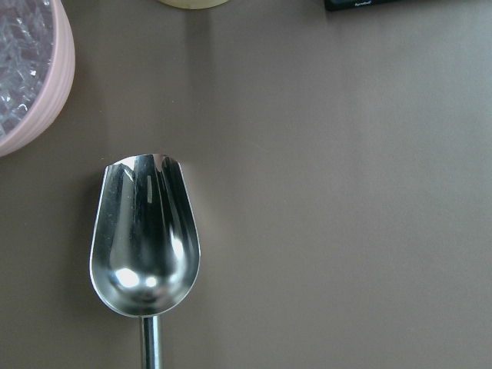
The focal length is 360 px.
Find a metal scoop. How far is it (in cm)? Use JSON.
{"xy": [146, 246], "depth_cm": 32.6}
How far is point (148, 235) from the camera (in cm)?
32.7
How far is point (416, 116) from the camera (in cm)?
35.2
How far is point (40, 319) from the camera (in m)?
0.35
